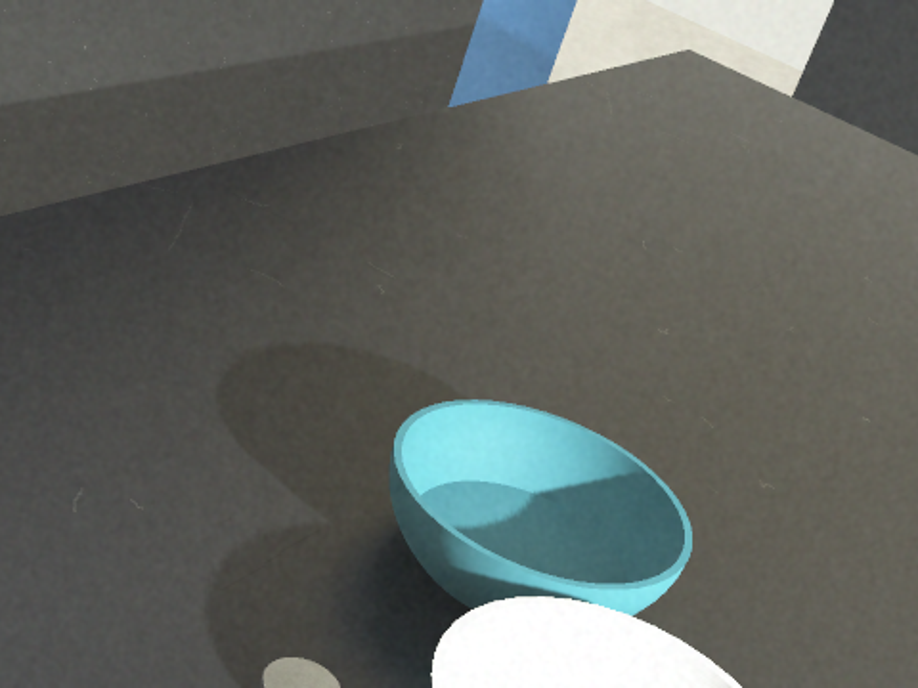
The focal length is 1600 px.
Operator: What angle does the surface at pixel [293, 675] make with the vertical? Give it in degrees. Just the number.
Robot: 90
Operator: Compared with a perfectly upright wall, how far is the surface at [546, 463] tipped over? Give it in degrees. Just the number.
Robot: 27
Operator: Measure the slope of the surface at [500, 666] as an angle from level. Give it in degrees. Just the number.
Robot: 54
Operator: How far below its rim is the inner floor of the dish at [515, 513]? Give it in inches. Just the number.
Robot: 1
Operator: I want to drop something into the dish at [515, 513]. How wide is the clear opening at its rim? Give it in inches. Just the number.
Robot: 4
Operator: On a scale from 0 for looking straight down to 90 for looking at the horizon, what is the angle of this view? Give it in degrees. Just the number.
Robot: 64
